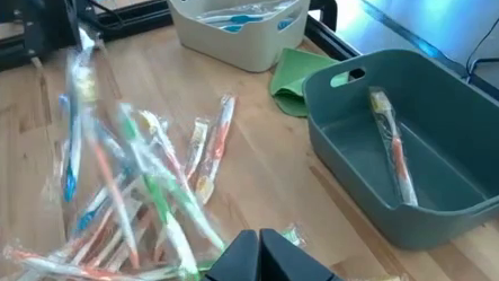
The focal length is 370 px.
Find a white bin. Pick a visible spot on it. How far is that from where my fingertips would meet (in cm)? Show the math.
Where the fingertips would meet: at (263, 241), depth ~ 10.9 cm
White bin: at (247, 49), depth ~ 50.0 cm
Forward = object depth - fingertip depth = 50.0 - 10.9 = 39.1 cm
Right of the fingertips ~ 1.6 cm
Down from the fingertips ~ -19.6 cm
Total distance = sqrt(forward**2 + right**2 + down**2) = sqrt(39.1**2 + 1.6**2 + (-19.6)**2) = 43.8 cm
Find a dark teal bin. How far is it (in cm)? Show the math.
Location: (480, 157)
Edges: (348, 192), (472, 88)
Size in the image = sqrt((472 - 348)**2 + (192 - 88)**2) = 162 px
Actual size ~ 15.4 cm
Depth = focal length * actual size / size in the image = 370 * 15.4 / 162 = 35.2 cm
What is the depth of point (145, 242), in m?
0.353
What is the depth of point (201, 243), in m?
0.344
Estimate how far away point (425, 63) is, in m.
0.383
